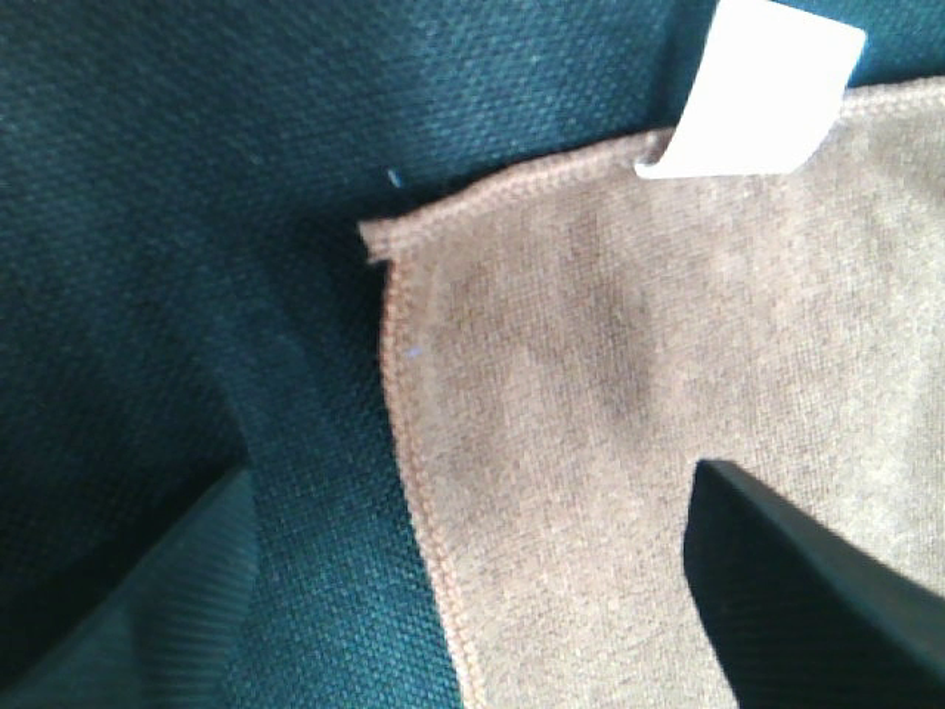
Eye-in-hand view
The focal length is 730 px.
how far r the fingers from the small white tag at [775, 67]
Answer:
Approx. 9.1 cm
